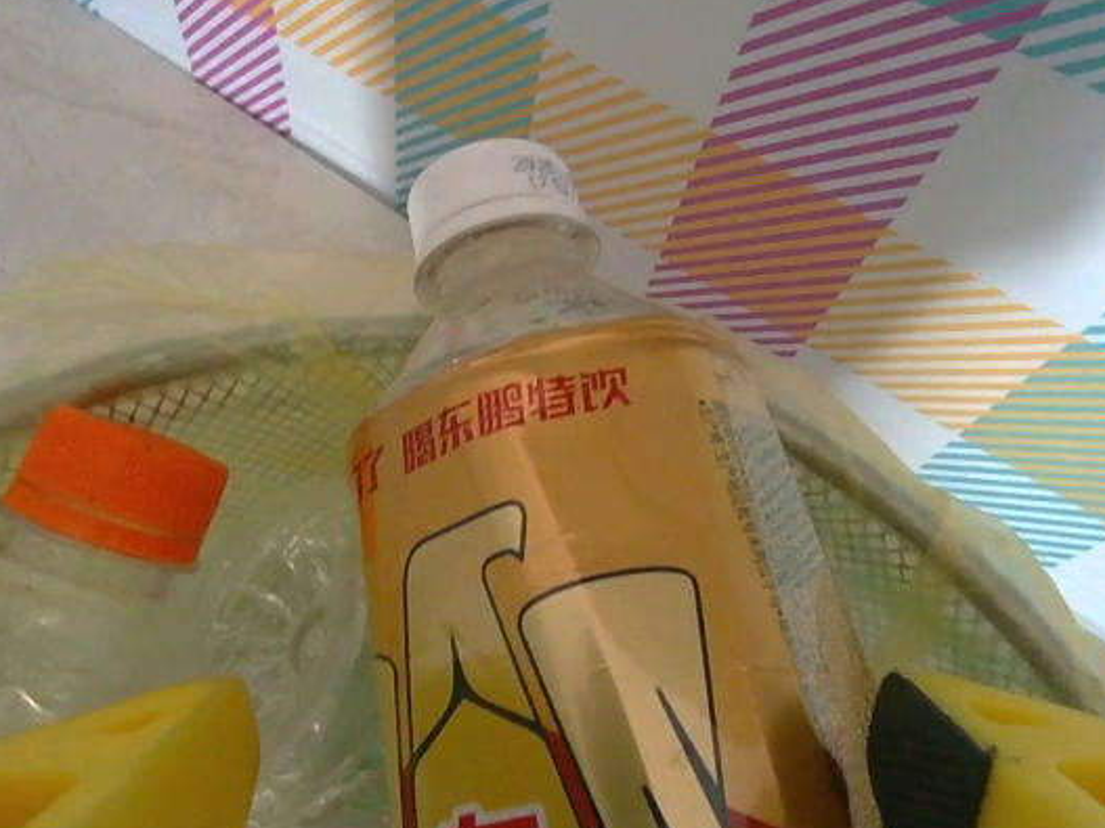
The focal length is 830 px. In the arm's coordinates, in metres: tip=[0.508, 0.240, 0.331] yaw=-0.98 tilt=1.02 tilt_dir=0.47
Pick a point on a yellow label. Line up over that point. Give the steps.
Yellow label: at (583, 596)
Going straight down, the gripper lands at: (565, 720)
Gap right in the picture ≈ 0.001 m
Gap up in the picture ≈ 0.012 m
Picture right, in the arm's axes = (cos(yaw), sin(yaw)) = (cos(-0.98), sin(-0.98)) = (0.557, -0.830)
Picture up, in the arm's axes = (-sin(yaw), cos(yaw)) = (0.830, 0.557)
Move = gap right × picture right + gap up × picture up = 0.001 × (0.557, -0.830) + 0.012 × (0.830, 0.557) = (0.011, 0.006) m
Target = tip + move = (0.508, 0.240) + (0.011, 0.006) = (0.519, 0.246) m
Length of the move = √(0.011² + 0.006²) = 0.013 m
Lined up before the move (within 0.02 m)? 0.013 < 0.02, so yes
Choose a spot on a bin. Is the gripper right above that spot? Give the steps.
Bin: at (311, 403)
Going straight down, the gripper lands at: (565, 720)
Gap right in the picture ≈ -0.040 m
Gap up in the picture ≈ 0.064 m
Picture right, in the arm's axes = (cos(yaw), sin(yaw)) = (cos(-0.98), sin(-0.98)) = (0.557, -0.830)
Picture up, in the arm's axes = (-sin(yaw), cos(yaw)) = (0.830, 0.557)
Move = gap right × picture right + gap up × picture up = -0.040 × (0.557, -0.830) + 0.064 × (0.830, 0.557) = (0.031, 0.069) m
Target = tip + move = (0.508, 0.240) + (0.031, 0.069) = (0.539, 0.309) m
Length of the move = √(0.031² + 0.069²) = 0.076 m
Lined up (within 0.02 m)? 0.076 ≥ 0.02, so no
